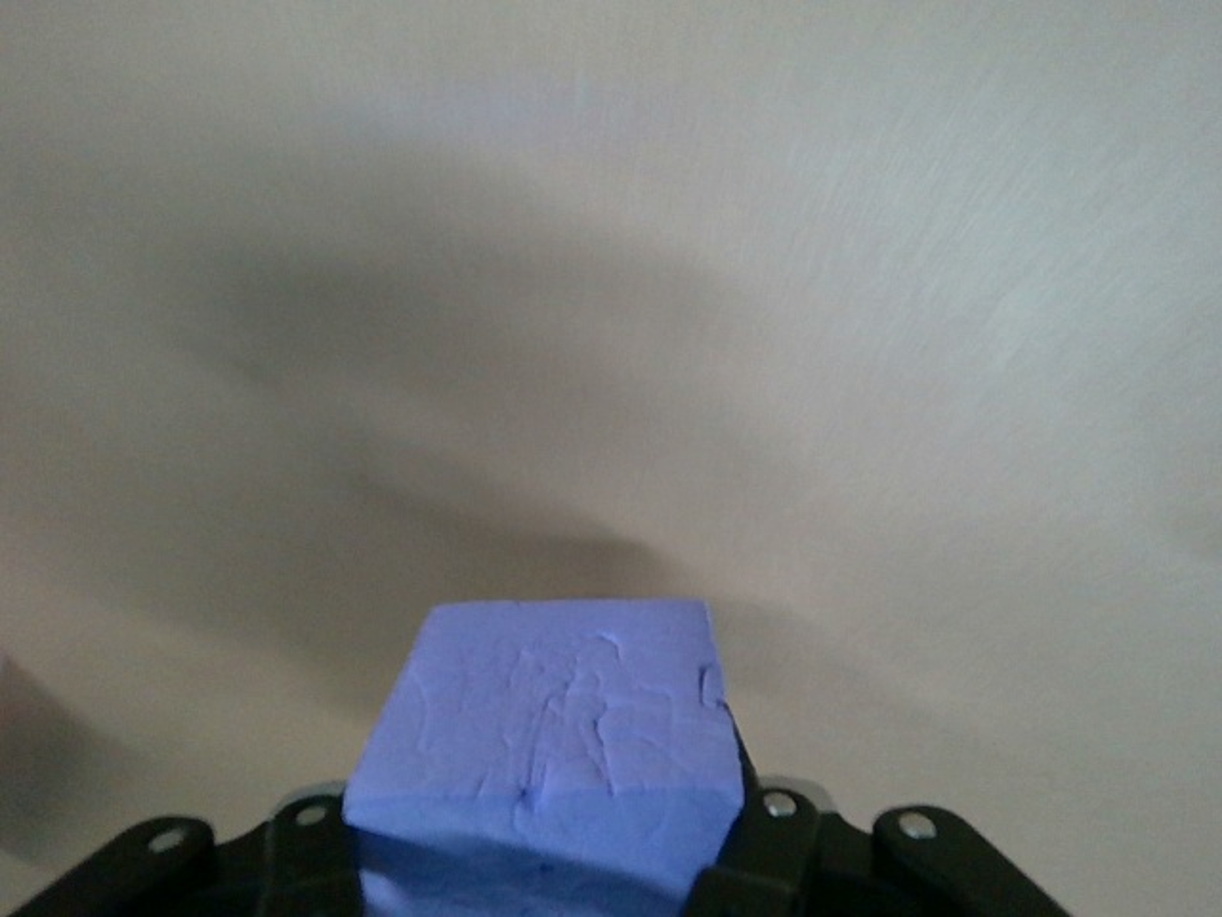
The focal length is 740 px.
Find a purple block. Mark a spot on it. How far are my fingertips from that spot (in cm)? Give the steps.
Where the fingertips would meet: at (566, 730), depth ~ 16.4 cm
Purple block: at (548, 768), depth ~ 10.7 cm
Ahead = object depth - fingertip depth = 10.7 - 16.4 = -5.7 cm
Right of the fingertips ~ 0.1 cm
Down from the fingertips ~ -1.5 cm
Total distance = sqrt(ahead**2 + right**2 + down**2) = sqrt((-5.7)**2 + 0.1**2 + (-1.5)**2) = 5.9 cm
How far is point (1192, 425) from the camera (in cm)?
17.5
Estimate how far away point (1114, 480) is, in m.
0.180
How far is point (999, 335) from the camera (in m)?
0.172
